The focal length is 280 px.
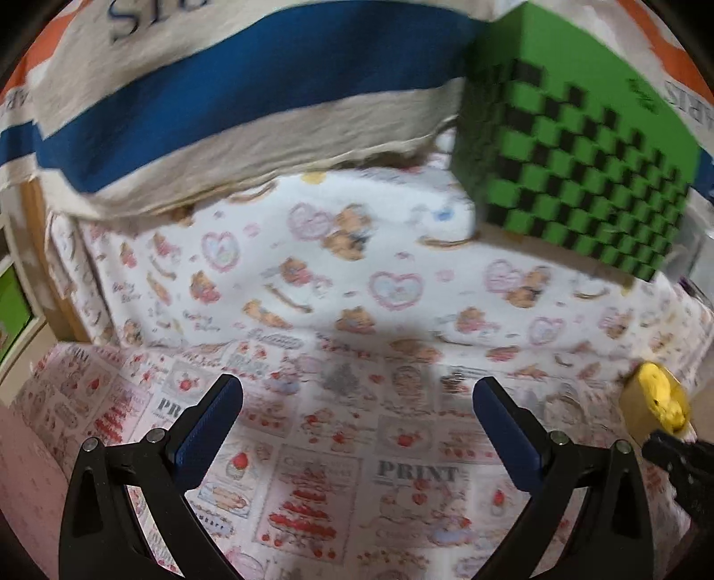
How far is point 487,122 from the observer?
119 mm

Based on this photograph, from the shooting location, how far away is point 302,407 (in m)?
0.183

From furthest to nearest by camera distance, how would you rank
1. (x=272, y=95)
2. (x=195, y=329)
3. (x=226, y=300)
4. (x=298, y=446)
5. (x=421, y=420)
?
(x=195, y=329)
(x=226, y=300)
(x=421, y=420)
(x=298, y=446)
(x=272, y=95)

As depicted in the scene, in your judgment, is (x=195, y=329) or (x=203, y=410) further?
(x=195, y=329)

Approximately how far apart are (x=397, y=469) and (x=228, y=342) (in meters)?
0.177

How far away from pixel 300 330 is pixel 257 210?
0.107m

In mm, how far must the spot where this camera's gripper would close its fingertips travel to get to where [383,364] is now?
99

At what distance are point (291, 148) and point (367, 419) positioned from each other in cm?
18.3

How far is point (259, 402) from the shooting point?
18.4 centimetres

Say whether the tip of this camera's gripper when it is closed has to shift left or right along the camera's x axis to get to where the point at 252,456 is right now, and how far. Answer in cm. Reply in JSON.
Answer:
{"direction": "left", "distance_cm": 6.7}

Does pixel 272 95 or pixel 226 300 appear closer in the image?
pixel 272 95

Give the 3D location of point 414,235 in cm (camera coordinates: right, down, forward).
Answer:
(3.5, -3.7, 15.9)

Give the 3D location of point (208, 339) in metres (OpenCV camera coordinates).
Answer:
(-0.144, 0.041, 0.239)

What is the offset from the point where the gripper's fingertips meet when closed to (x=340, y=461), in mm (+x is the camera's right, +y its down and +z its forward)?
(-9, 68, 20)

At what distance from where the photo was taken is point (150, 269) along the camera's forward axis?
0.215 m

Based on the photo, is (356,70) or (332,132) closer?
(356,70)

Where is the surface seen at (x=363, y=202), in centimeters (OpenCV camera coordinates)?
(0.5, -5.6, 15.6)

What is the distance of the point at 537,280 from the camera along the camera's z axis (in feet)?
0.523

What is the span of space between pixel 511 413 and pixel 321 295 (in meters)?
0.151

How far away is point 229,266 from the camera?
0.620ft

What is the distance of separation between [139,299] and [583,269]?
1.422ft

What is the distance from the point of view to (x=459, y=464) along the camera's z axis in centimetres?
15.0

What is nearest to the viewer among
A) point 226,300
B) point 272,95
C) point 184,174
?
point 272,95

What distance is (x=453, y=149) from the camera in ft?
0.680

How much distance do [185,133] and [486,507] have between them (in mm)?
293

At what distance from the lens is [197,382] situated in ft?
0.612

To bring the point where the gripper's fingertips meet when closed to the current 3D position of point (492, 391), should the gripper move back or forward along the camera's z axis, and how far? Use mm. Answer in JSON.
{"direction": "back", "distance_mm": 43}
